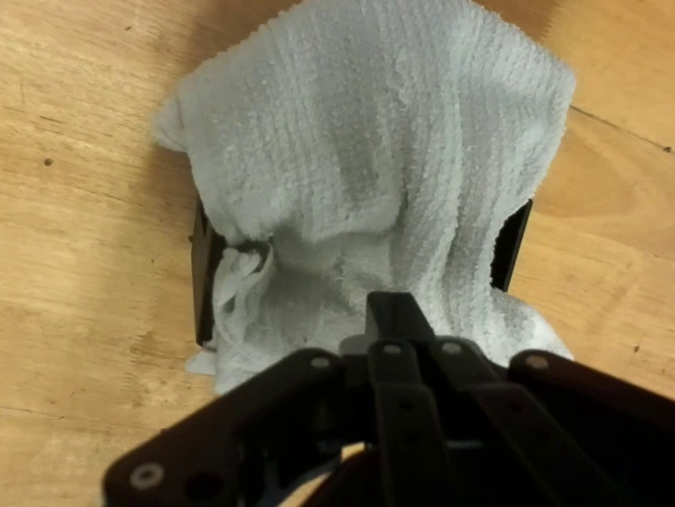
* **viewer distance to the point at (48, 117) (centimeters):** 28.1
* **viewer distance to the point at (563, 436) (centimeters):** 9.2
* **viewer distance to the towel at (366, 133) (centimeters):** 18.3
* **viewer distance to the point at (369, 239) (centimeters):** 19.6
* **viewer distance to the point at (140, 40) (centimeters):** 28.3
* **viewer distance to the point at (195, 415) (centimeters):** 9.9
